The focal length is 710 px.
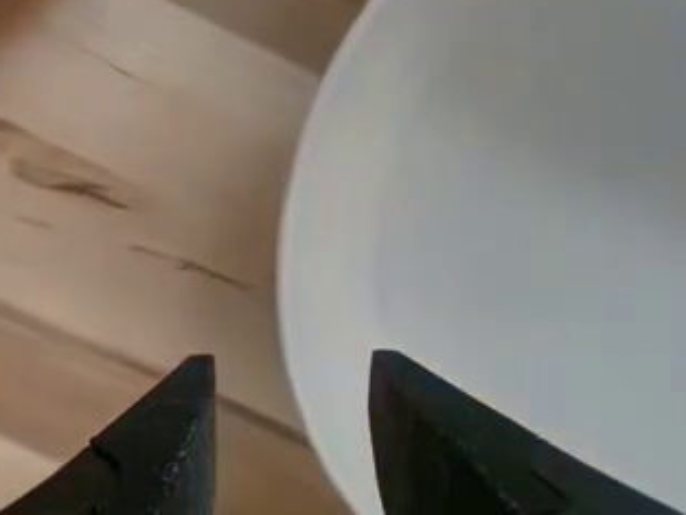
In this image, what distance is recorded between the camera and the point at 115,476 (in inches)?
2.52

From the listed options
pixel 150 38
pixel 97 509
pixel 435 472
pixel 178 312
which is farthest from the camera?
pixel 178 312

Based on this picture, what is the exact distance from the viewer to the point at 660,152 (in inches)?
7.17

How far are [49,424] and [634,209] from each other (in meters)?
0.166

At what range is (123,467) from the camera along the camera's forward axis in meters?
0.066

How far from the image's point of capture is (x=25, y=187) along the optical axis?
0.176 meters

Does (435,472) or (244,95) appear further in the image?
(244,95)

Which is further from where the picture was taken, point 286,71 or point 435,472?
point 286,71

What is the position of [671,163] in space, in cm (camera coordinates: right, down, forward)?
(7.7, -2.2, 18.3)

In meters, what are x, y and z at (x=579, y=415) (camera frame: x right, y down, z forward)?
(0.062, 0.042, 0.202)

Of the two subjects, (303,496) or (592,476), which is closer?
(592,476)

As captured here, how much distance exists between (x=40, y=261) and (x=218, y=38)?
76mm

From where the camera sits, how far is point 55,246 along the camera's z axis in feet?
0.595

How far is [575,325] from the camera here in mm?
194

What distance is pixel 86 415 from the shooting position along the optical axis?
0.642 feet

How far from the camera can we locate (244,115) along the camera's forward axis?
0.174 metres

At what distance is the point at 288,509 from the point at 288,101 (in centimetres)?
11.6

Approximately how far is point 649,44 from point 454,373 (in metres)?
0.092

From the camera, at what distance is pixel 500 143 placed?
180 millimetres

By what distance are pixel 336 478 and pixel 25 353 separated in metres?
0.092

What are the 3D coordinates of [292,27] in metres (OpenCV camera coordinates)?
(-0.013, -0.055, 0.169)

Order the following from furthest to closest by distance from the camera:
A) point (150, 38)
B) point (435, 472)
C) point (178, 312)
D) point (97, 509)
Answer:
point (178, 312) > point (150, 38) > point (435, 472) > point (97, 509)
